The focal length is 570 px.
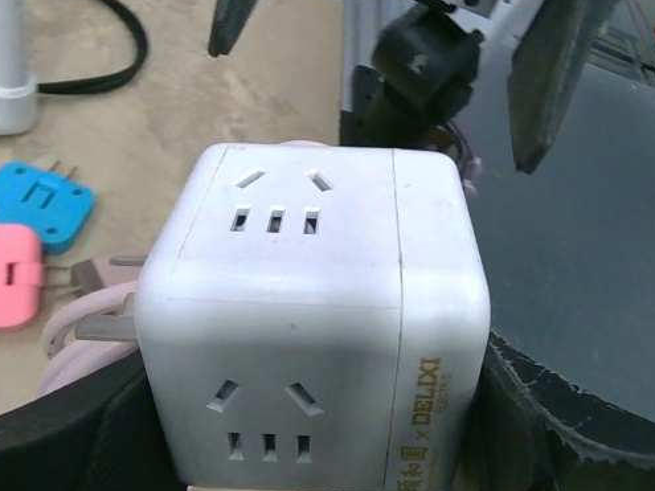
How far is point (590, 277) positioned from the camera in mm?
574

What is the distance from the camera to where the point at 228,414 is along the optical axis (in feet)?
0.328

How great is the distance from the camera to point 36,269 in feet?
1.207

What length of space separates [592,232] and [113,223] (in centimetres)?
49.0

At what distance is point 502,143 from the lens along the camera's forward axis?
64.2 centimetres

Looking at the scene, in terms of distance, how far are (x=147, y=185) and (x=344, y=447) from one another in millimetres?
388

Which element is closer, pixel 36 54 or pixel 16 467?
pixel 16 467

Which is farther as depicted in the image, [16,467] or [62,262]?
[62,262]

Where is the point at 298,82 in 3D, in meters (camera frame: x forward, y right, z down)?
(0.583, -0.029, -0.168)

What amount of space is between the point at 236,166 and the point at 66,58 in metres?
0.452

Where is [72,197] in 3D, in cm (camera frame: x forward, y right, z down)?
(40.8, -17.8, -3.4)

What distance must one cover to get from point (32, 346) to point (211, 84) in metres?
0.285

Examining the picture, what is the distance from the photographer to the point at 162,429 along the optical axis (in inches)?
4.15

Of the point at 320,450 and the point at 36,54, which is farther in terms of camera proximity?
the point at 36,54

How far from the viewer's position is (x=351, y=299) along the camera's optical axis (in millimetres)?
89

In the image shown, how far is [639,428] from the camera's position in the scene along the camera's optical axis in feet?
0.236

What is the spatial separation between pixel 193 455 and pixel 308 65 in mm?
549

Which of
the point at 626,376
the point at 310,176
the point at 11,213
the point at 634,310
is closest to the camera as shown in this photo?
the point at 310,176

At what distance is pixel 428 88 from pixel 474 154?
18.5 cm

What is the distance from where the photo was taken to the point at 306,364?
0.303 ft

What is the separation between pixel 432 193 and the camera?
0.357 feet

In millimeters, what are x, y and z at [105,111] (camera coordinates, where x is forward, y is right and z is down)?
(479, -184, -111)

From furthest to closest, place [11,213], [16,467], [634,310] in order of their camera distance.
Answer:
[634,310]
[11,213]
[16,467]
